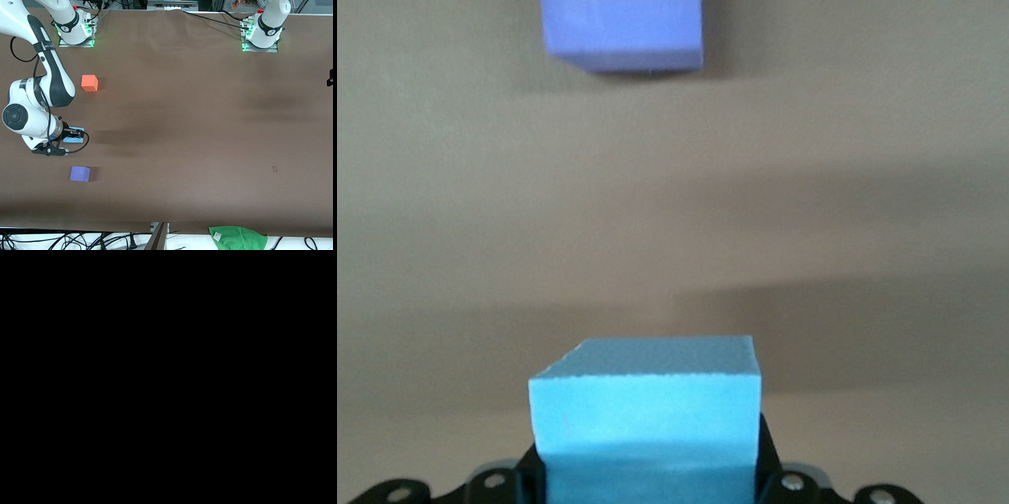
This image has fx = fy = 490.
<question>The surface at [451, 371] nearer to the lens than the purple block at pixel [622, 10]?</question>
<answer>No.</answer>
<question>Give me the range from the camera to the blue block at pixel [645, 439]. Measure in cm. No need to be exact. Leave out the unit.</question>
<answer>12</answer>
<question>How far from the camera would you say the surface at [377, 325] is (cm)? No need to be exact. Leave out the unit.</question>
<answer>29</answer>
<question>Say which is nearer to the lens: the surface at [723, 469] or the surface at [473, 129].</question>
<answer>surface at [723, 469]</answer>
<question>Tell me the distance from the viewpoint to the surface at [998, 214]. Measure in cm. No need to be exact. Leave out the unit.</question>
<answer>25</answer>
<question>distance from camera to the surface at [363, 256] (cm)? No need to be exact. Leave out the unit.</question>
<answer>28</answer>
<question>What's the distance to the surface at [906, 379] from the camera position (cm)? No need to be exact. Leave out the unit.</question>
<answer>28</answer>
